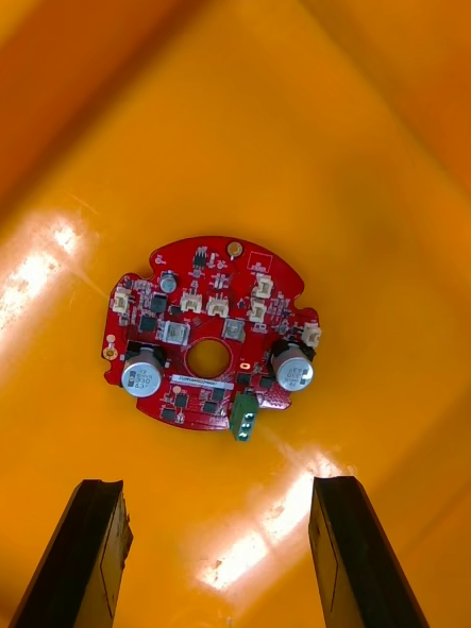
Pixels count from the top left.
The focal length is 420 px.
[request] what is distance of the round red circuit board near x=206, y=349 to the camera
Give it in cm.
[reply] Looks like 18.6 centimeters.
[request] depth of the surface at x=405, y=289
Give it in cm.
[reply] 20.1 centimeters, roughly.
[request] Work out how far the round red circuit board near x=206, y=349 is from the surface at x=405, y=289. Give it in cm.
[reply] About 9.9 centimeters apart.
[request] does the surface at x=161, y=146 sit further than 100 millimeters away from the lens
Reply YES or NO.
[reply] YES.
